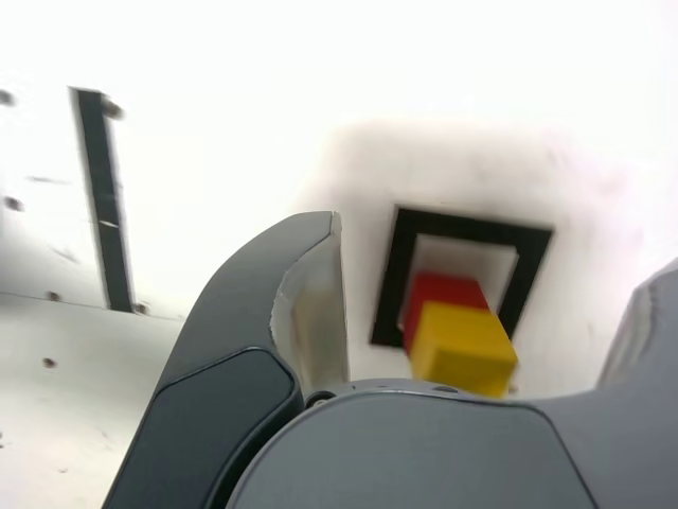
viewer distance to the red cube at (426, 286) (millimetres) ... 248
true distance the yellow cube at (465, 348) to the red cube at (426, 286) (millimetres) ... 56
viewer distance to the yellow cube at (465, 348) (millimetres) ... 198
